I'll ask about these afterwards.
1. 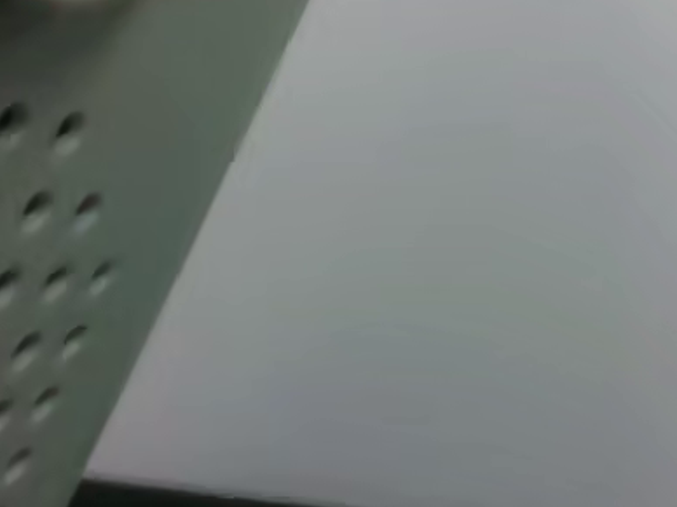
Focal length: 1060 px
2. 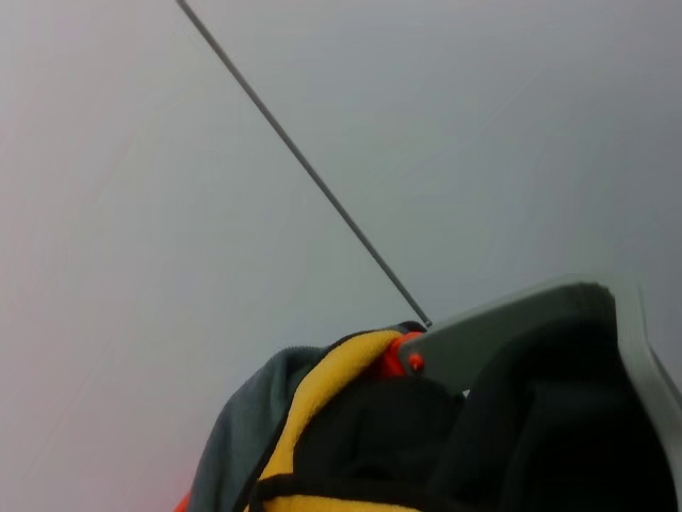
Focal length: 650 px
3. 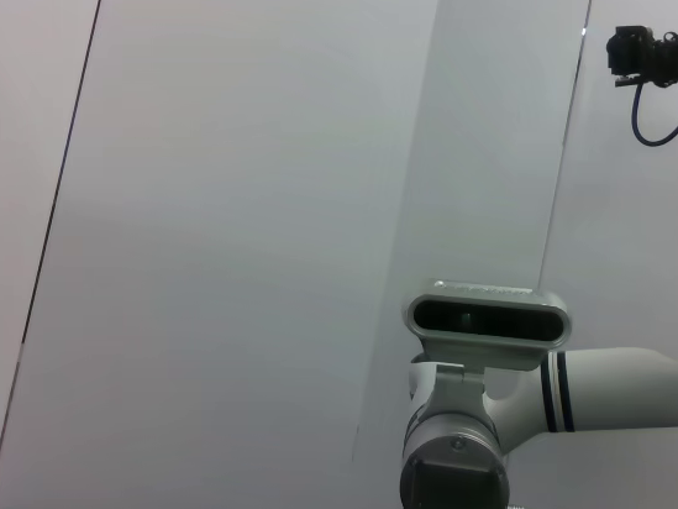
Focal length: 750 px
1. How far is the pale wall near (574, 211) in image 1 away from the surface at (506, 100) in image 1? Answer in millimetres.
The distance from the pale wall near (574, 211) in image 1 to the surface at (506, 100) in image 1 is 71 mm.
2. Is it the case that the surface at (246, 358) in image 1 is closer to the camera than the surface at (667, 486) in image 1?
Yes
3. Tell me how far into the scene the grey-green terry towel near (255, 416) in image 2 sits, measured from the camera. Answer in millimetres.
From the look of it, the grey-green terry towel near (255, 416) in image 2 is 358 mm from the camera.
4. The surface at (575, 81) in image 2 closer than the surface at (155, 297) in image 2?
No
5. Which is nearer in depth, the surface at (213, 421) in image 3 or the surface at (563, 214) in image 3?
Of the surface at (213, 421) in image 3 and the surface at (563, 214) in image 3, the lower depth value goes to the surface at (213, 421) in image 3.
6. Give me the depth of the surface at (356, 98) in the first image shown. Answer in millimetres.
The surface at (356, 98) in the first image shown sits 438 mm from the camera.
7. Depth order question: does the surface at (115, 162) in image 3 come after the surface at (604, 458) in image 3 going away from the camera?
No
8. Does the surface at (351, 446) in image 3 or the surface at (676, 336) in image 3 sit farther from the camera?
Of the surface at (351, 446) in image 3 and the surface at (676, 336) in image 3, the one with the larger depth is the surface at (676, 336) in image 3.
